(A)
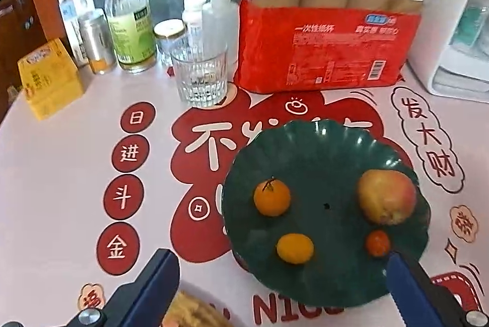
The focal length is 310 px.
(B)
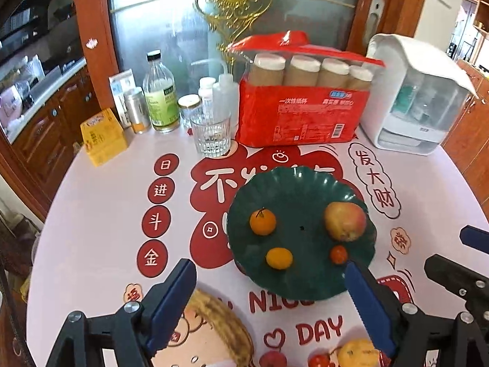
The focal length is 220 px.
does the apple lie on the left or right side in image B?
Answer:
right
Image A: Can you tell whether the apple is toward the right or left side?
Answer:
right
